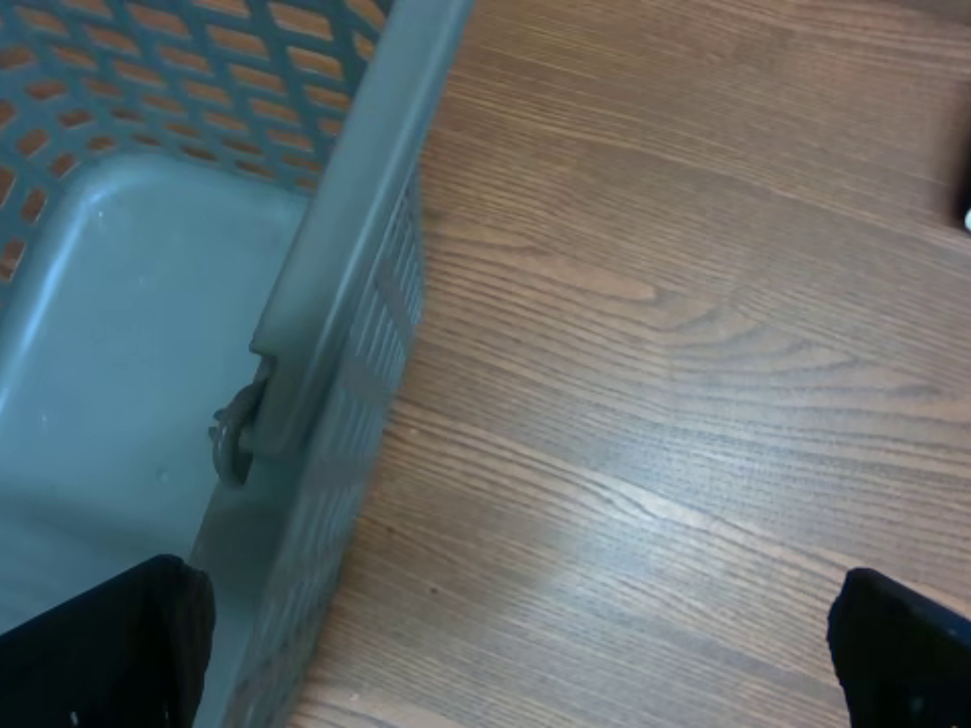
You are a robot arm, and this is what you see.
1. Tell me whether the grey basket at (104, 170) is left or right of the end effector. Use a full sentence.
Aligning the TCP with the grey basket requires a shift to the left.
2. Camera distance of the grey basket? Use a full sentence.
Relative to the camera, the grey basket sits at a depth of 396 mm.
